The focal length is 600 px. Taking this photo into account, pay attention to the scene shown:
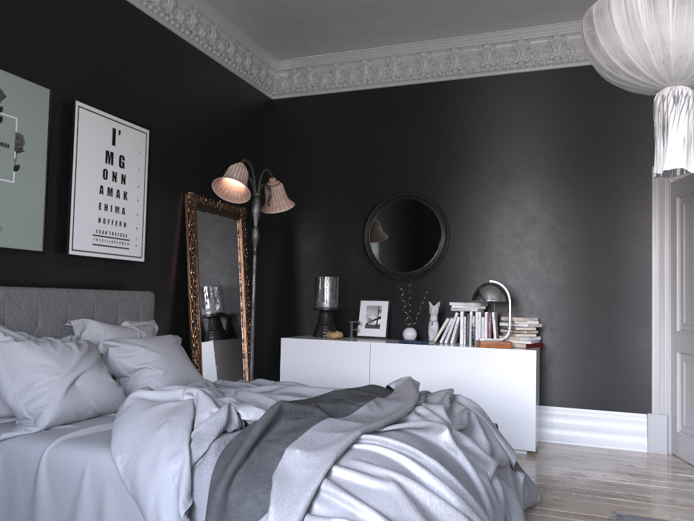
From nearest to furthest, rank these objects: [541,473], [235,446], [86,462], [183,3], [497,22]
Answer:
[235,446] < [86,462] < [541,473] < [183,3] < [497,22]

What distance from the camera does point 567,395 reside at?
219 inches

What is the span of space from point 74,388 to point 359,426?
61.9 inches

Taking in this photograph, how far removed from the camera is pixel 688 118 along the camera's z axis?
261cm

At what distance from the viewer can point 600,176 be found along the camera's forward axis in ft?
18.2

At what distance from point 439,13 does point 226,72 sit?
2.12m

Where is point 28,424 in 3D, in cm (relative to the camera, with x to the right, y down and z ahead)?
(-158, 76, 299)

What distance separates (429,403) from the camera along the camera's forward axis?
360 cm

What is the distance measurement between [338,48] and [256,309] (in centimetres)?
290

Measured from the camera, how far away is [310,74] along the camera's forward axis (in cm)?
659

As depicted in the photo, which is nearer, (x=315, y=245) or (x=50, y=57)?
(x=50, y=57)

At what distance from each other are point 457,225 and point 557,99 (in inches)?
59.4

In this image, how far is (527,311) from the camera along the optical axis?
5.72m

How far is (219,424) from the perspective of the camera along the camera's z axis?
265 centimetres

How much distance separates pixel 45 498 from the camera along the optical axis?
2.72 metres

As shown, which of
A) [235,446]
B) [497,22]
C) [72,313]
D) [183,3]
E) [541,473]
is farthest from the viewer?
[497,22]

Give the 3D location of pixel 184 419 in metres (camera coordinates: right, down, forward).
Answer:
(-0.74, 0.67, 2.73)

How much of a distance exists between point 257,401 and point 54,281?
5.83 feet

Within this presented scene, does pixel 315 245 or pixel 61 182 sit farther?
pixel 315 245

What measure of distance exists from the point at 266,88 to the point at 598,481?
5.01m

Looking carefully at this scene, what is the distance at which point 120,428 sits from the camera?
273cm

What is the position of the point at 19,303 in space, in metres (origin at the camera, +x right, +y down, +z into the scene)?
(-1.93, 0.18, 3.55)

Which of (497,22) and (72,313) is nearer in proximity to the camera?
(72,313)
